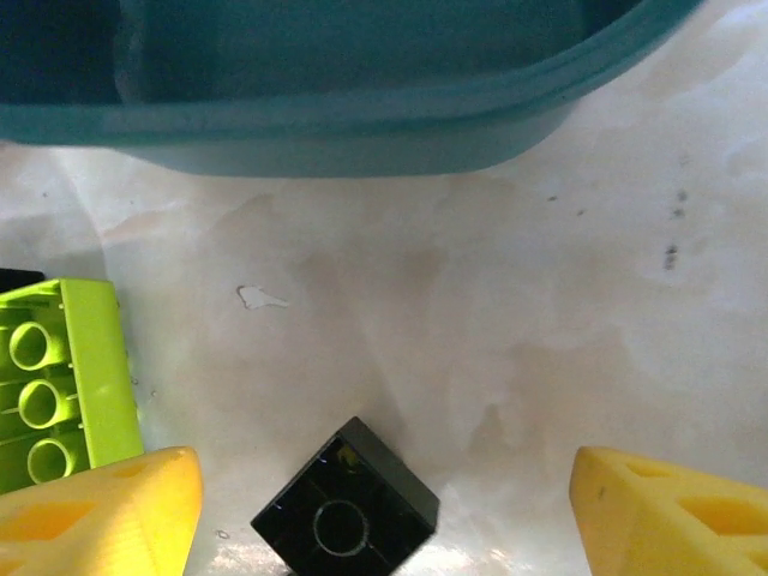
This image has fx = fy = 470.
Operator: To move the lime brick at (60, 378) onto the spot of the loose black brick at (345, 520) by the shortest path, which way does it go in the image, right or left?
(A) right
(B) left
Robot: (A) right
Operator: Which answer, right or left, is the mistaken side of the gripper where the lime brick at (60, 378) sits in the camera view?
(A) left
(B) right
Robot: (B) right
